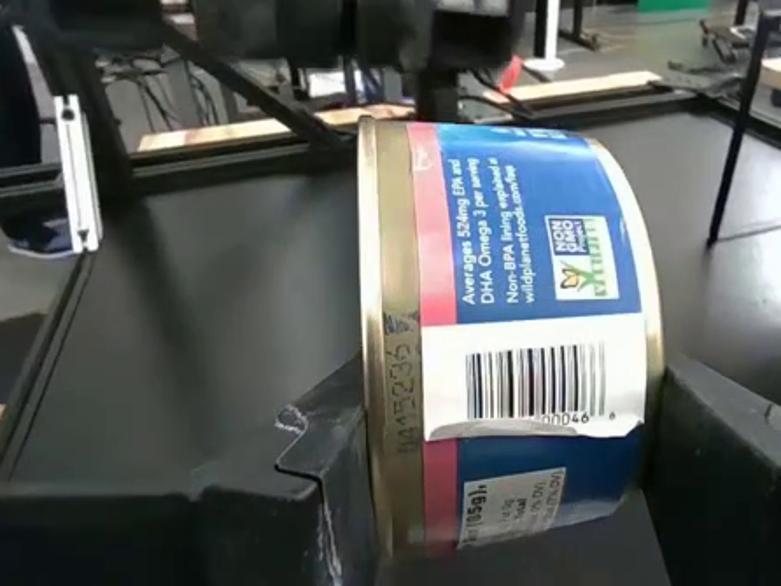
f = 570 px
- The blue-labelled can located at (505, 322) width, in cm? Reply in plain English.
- 4.4 cm
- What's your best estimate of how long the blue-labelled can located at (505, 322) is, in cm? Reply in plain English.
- Approximately 6.8 cm.
